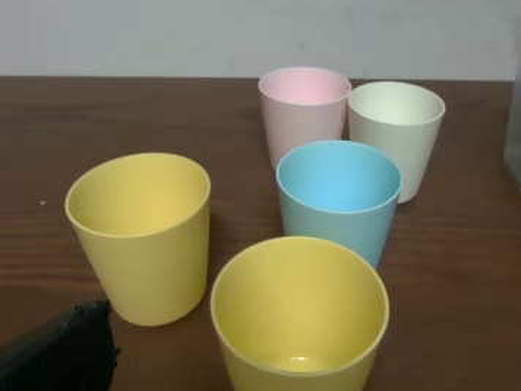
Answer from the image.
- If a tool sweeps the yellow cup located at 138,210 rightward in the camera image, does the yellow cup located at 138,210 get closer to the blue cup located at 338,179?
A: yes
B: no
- A
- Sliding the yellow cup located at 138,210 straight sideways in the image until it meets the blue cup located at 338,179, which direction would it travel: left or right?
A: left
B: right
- B
